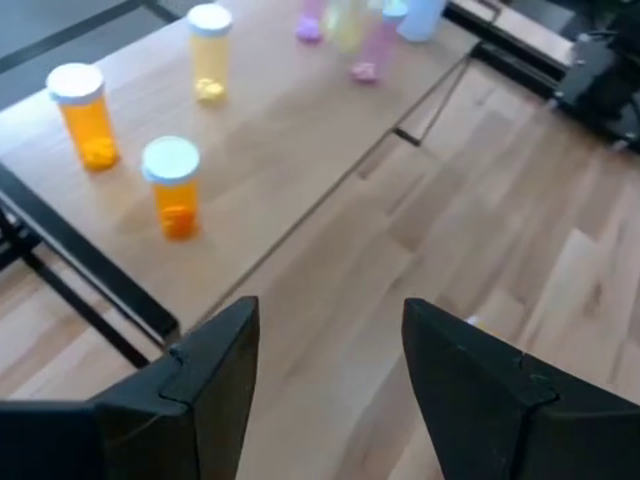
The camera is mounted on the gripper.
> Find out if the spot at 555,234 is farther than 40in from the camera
No.
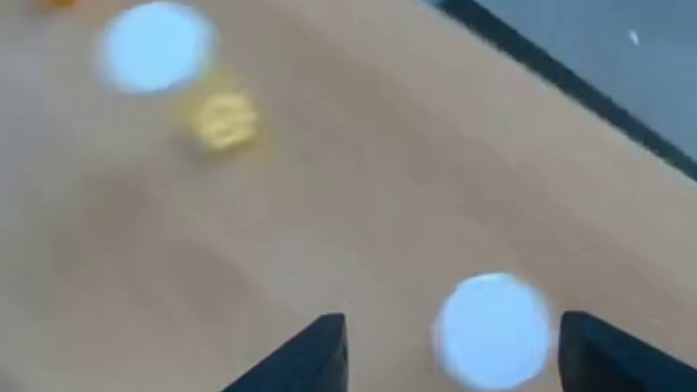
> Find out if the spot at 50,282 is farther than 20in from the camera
No.
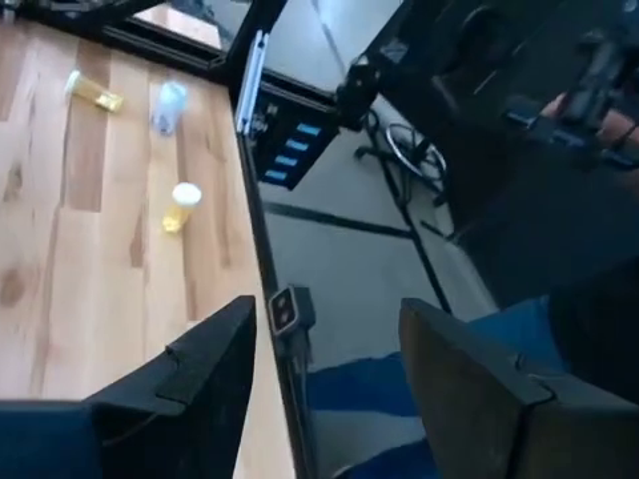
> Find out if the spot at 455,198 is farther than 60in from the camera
Yes.
